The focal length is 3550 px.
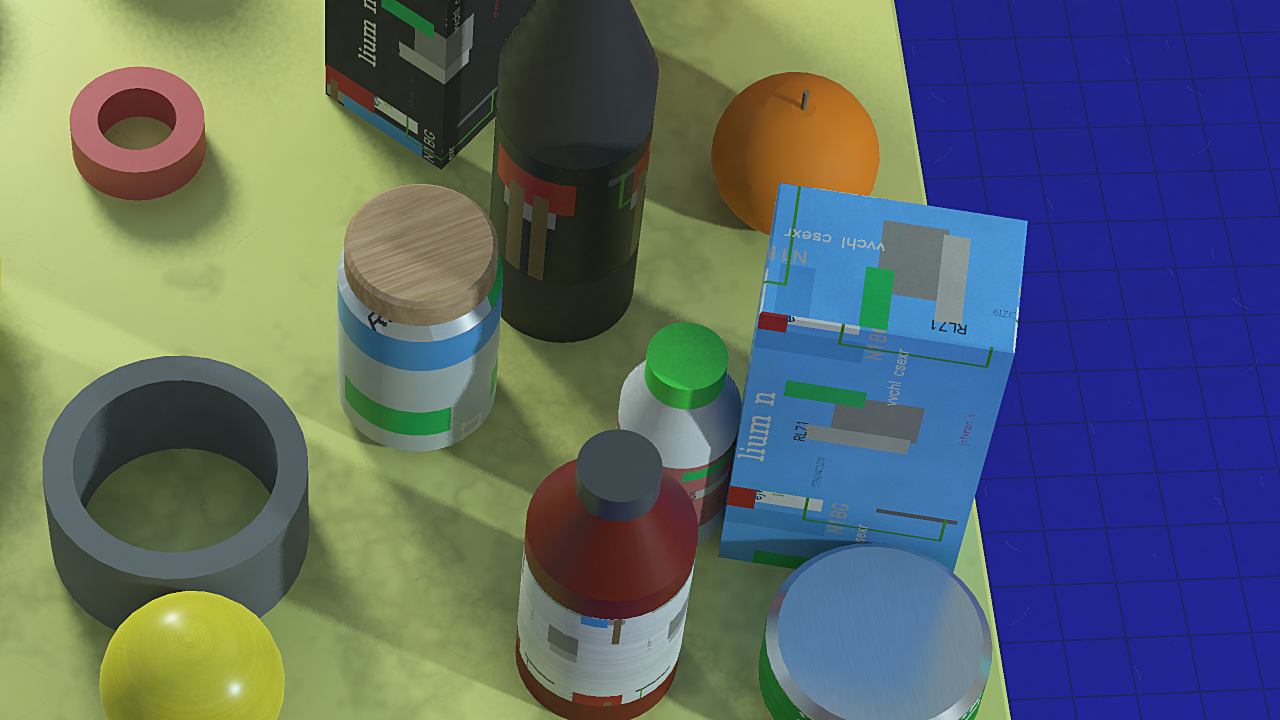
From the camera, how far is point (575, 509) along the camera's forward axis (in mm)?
1245

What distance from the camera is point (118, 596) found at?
131.2 centimetres

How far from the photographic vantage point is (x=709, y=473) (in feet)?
4.364

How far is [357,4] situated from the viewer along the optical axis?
1.420m

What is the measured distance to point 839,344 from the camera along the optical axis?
1.243 metres

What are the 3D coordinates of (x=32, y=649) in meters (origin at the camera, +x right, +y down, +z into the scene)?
(-0.227, 0.108, 1.328)

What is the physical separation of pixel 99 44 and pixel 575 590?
1.250ft

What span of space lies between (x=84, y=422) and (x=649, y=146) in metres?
0.237

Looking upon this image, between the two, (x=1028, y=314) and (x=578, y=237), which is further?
(x=1028, y=314)

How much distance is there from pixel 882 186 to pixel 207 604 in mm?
365

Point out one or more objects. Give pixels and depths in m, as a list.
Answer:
- bottle [605,581]: 1.248 m
- box [871,376]: 1.256 m

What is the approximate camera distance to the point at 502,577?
136.0cm

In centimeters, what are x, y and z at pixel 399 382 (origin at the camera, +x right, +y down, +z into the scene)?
(-9.1, 0.9, 134.3)

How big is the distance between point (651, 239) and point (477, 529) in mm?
157

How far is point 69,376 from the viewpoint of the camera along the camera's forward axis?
1397 millimetres

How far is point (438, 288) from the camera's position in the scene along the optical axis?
1.309 metres

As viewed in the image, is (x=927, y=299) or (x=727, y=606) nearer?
(x=927, y=299)
